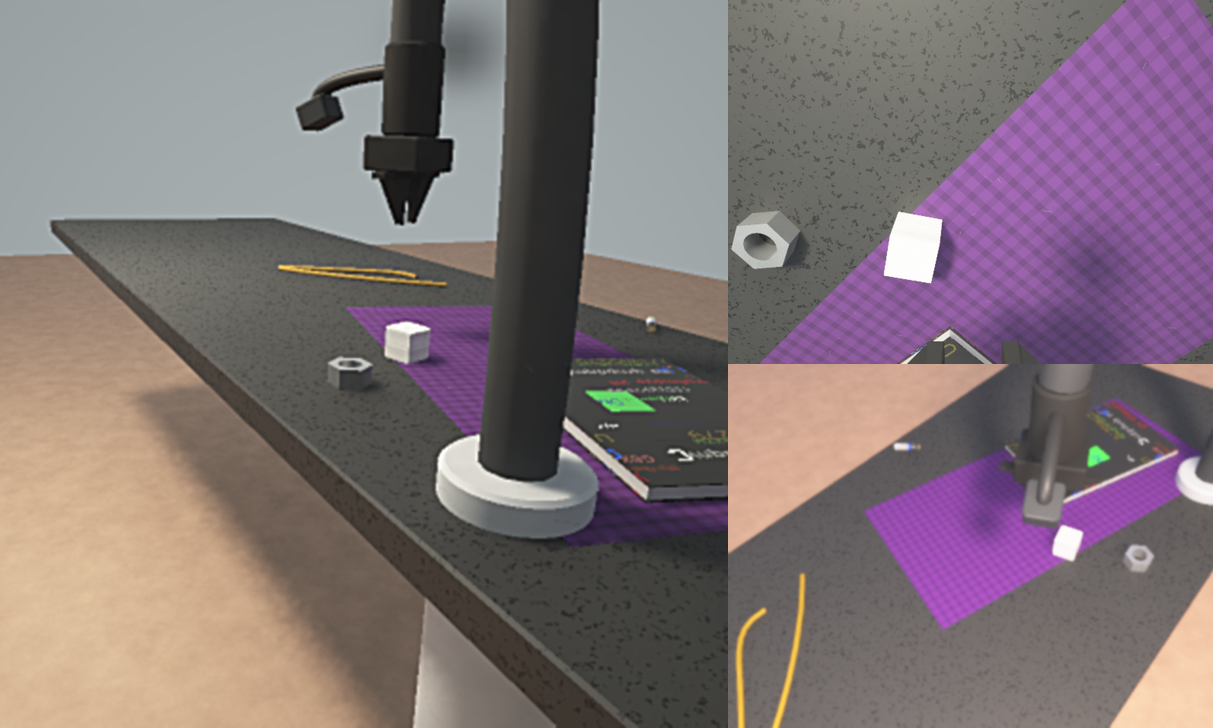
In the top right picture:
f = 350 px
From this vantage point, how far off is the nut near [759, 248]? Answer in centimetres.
23.2
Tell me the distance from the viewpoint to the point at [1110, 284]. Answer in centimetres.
25.9
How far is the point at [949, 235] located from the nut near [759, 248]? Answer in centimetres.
12.6
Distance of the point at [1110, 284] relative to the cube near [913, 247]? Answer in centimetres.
15.1
